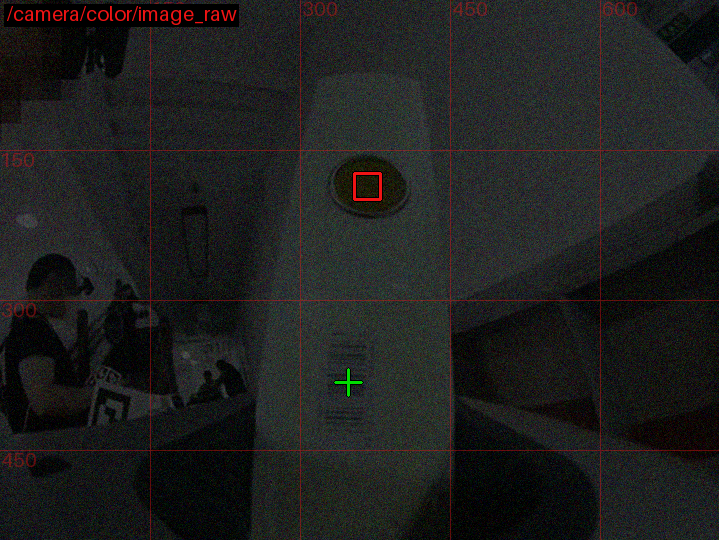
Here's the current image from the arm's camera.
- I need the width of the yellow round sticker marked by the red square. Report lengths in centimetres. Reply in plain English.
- From the image, the width of the yellow round sticker marked by the red square is estimated at 3.2 cm.
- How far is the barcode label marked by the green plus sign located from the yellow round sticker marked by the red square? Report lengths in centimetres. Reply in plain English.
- The straight-line distance between the barcode label marked by the green plus sign and the yellow round sticker marked by the red square is 7.1 cm.
